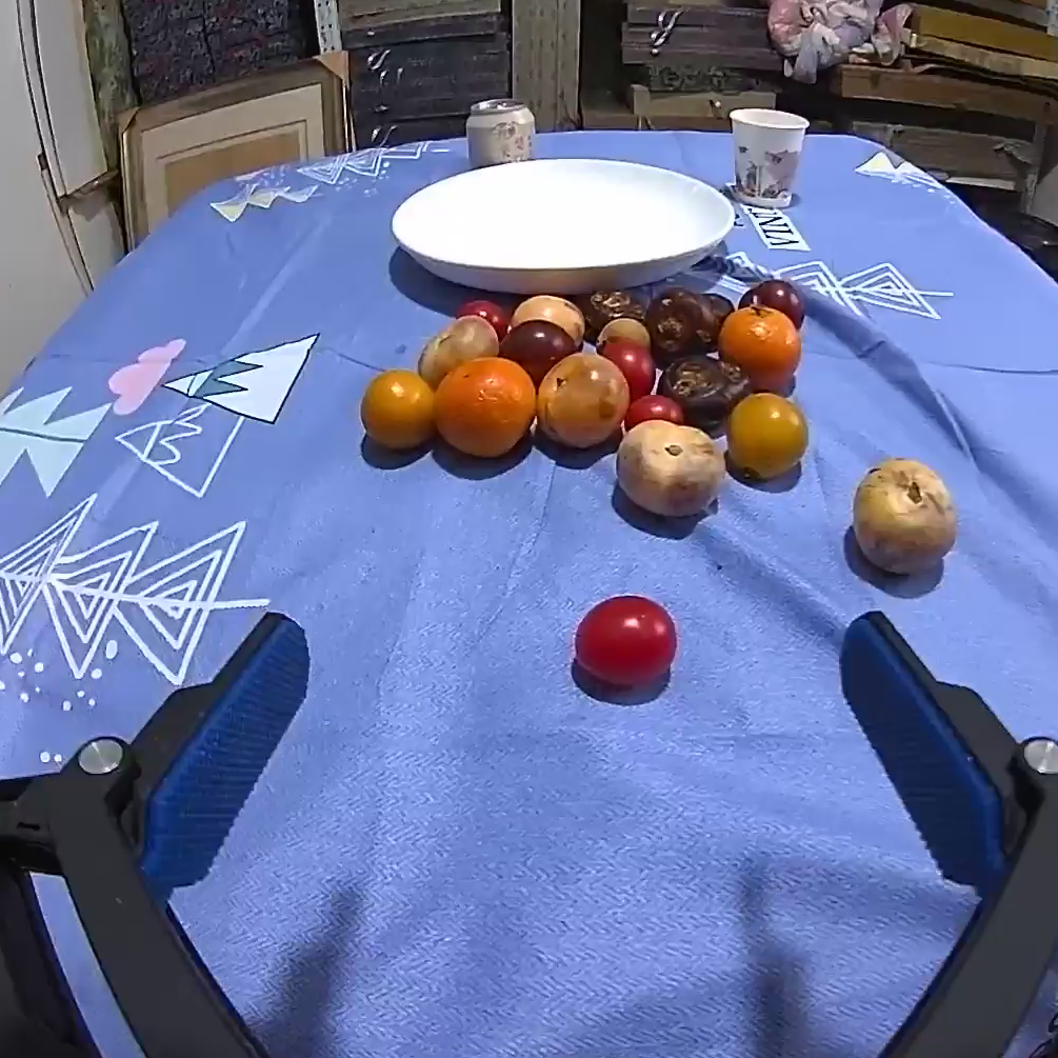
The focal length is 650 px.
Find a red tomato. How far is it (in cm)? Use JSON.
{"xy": [625, 641], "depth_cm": 20.0}
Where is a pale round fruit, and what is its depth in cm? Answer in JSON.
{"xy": [900, 508], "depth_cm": 22.6}
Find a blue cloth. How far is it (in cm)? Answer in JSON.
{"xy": [485, 884], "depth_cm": 15.3}
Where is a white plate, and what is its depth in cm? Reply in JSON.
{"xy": [532, 223], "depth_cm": 51.4}
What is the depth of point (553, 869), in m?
0.16
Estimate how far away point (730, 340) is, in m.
0.33
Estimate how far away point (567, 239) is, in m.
0.49
